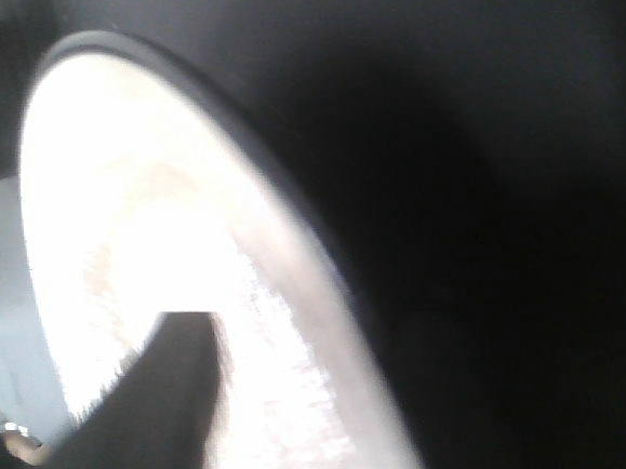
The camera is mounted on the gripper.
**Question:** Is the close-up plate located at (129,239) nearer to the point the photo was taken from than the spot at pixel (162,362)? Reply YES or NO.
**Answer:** NO

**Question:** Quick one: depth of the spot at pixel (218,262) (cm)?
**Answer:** 16.2 centimeters

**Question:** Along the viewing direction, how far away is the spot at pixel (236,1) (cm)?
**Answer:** 15.7 centimeters

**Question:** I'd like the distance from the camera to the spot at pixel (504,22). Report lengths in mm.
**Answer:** 100 millimeters

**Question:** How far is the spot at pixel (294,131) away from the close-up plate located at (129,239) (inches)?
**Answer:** 3.0 inches

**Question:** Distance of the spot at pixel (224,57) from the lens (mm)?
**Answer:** 169 millimeters

